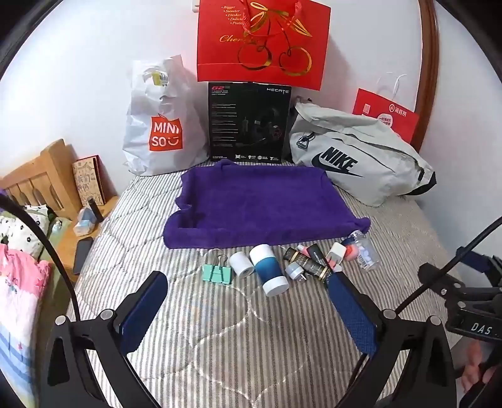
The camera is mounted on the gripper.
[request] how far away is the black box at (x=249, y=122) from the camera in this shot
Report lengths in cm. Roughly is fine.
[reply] 46 cm
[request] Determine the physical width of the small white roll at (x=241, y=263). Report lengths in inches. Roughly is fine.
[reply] 1 in
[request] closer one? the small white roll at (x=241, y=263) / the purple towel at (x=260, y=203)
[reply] the small white roll
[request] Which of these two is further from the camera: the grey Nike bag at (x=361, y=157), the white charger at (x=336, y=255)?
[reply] the grey Nike bag
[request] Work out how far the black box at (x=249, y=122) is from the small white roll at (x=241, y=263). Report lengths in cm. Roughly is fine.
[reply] 36 cm
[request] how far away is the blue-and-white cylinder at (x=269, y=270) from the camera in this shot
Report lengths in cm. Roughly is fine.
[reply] 26 cm
